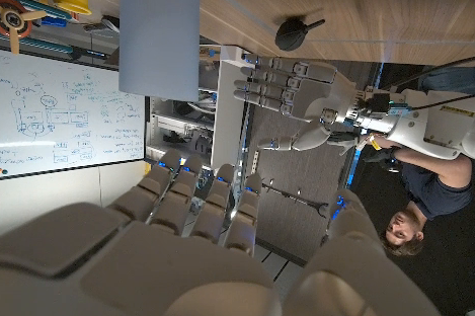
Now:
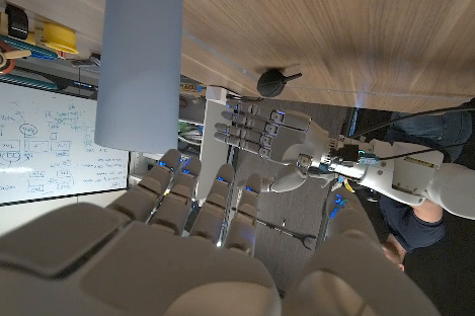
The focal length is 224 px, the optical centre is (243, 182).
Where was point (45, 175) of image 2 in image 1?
[68, 146]
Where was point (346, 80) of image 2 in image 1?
[374, 26]
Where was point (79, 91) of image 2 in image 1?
[92, 60]
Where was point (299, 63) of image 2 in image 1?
[322, 7]
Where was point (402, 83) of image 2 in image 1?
[438, 25]
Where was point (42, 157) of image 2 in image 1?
[63, 128]
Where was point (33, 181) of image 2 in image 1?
[58, 152]
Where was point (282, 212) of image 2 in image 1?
[297, 180]
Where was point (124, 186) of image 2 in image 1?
[141, 157]
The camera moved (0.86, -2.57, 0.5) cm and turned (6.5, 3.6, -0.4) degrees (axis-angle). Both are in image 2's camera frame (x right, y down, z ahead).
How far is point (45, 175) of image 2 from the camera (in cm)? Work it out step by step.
In image 1: (68, 146)
Lens distortion: small
Without the rotation = (68, 146) rotated by (-6.5, -3.6, 0.4) degrees = (47, 169)
Disparity in y = 169 − 175 = -6 px, too small to triangulate
Depth ≈ 169.2 cm
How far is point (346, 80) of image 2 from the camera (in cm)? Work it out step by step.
In image 1: (374, 26)
Lens distortion: small, but non-square pixels can throw off triangulation
Depth ≈ 47.4 cm
